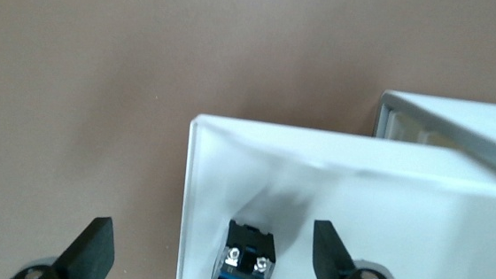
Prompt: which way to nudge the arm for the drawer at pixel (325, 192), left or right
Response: right

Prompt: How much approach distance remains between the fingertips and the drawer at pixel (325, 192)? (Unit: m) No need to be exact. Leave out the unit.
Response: 0.03

